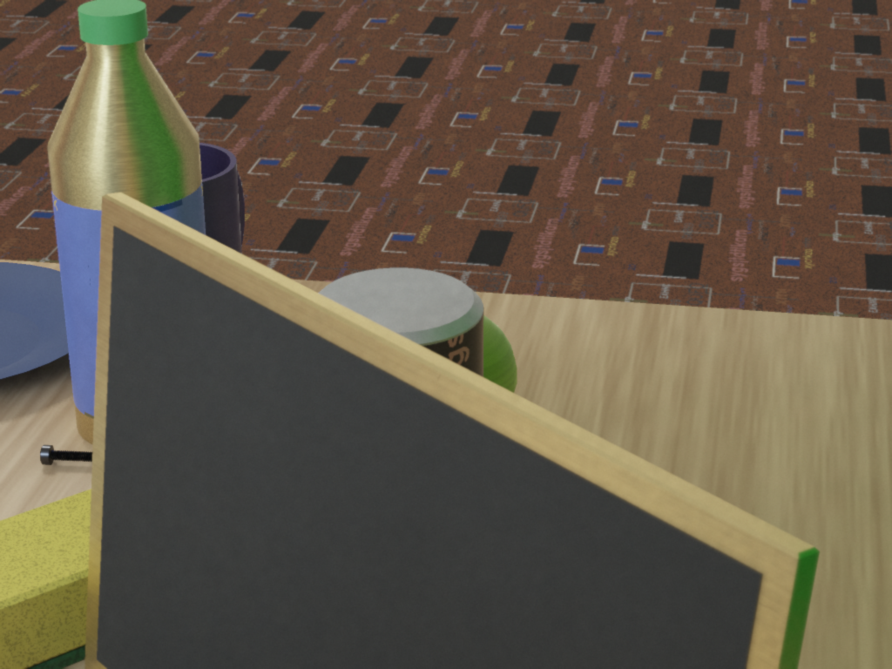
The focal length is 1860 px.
(1) Please compute the straight-line distance between the spot at (442,233) and the bolt at (62,456). Report lengths in cm.
Solution: approx. 262.7 centimeters
(2) please estimate depth for the spot at (442,233)
Report lengths in cm.
Solution: approx. 348.5 centimeters
(3) Give me the range from the camera to the spot at (277,375). Report lengths in cm.
Solution: approx. 58.2 centimeters
(4) How far into the scene is the spot at (713,484), counting from the camera (cm)?
Solution: approx. 85.8 centimeters
(5) Camera-to-spot at (102,39) range (cm)?
Solution: approx. 82.2 centimeters
(6) Which of the spot at (376,68) and the bolt at (62,456) is at the greater distance from the camera?
Solution: the spot at (376,68)
(7) I want to know how far the spot at (435,391) is from the spot at (713,484). Report lengths in cm.
Solution: approx. 36.0 centimeters
